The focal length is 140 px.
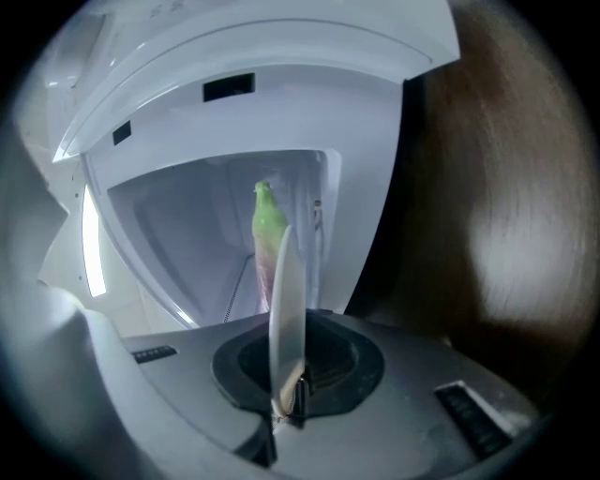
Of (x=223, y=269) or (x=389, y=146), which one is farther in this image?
(x=223, y=269)

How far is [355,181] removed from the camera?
2.71 inches

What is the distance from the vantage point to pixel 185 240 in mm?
165

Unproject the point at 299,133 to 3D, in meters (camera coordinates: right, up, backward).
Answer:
(-0.001, 0.047, -0.055)

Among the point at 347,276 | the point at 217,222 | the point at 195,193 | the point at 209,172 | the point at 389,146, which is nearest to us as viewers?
the point at 389,146

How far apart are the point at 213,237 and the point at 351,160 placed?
26.9 centimetres

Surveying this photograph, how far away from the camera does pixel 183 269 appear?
0.508ft

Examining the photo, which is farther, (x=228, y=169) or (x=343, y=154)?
(x=228, y=169)

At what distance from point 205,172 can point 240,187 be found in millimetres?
110

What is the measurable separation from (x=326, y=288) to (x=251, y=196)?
0.965 feet

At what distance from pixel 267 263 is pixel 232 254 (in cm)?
26.2

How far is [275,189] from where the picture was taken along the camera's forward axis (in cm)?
32.7

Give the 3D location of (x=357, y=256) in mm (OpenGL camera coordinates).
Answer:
(40, -13, -95)

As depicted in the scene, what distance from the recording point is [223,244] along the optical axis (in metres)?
0.289

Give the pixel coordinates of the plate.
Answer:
[287,301]

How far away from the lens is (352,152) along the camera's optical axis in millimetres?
60

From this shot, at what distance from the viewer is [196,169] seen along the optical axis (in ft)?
0.569

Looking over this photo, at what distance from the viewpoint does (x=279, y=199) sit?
0.344m
